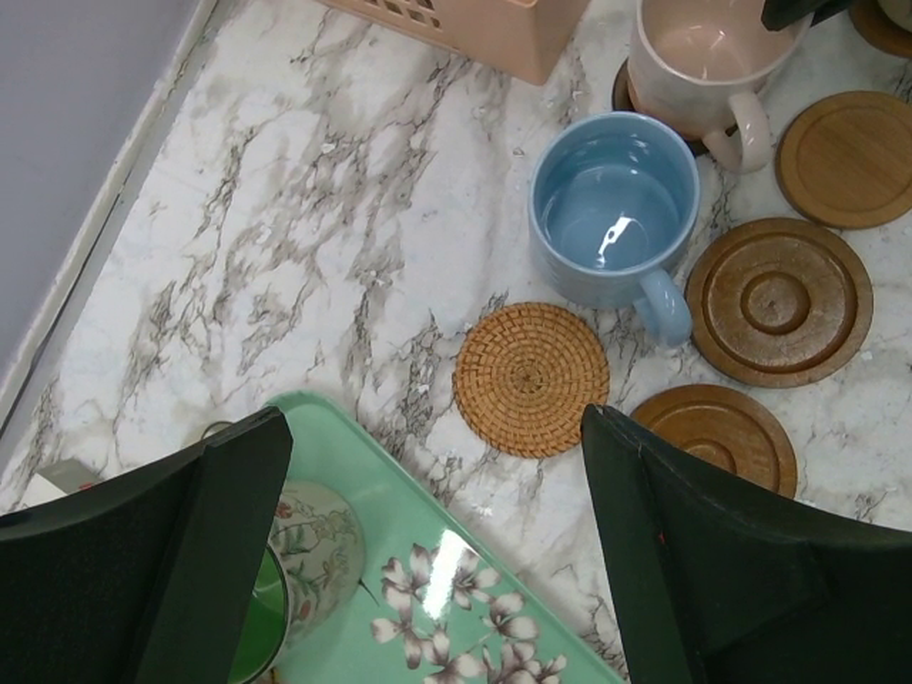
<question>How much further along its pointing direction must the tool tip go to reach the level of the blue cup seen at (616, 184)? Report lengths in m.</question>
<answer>0.23 m</answer>
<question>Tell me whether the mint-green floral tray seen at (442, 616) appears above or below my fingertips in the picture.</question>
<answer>below</answer>
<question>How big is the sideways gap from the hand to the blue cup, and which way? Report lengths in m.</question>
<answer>right by 0.11 m</answer>
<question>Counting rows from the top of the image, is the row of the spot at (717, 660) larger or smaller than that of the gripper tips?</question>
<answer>larger</answer>
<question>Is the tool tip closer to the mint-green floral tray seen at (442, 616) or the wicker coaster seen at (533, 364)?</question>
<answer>the wicker coaster</answer>
